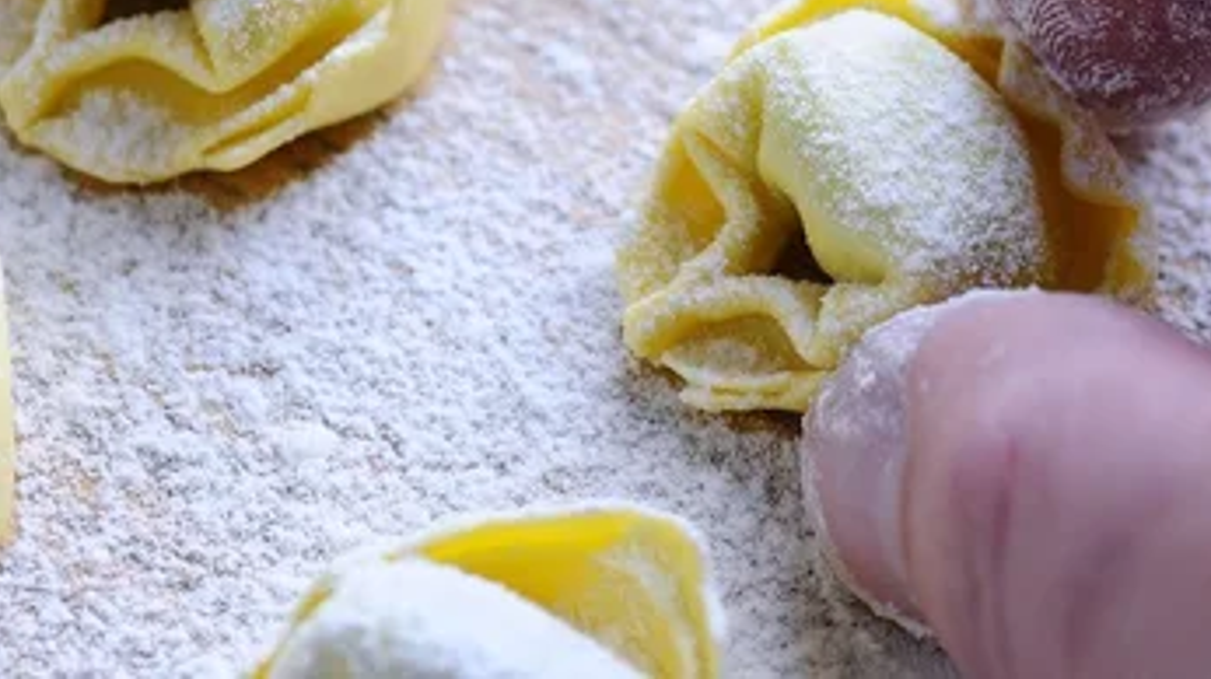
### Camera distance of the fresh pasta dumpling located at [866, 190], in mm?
212 mm.

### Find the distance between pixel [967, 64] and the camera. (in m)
0.22 m.

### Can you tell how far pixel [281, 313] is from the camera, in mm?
222 mm.

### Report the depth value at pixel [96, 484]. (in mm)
215 mm.

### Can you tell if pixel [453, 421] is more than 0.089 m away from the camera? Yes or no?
Yes.

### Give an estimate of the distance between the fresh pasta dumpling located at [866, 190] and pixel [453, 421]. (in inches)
1 in.

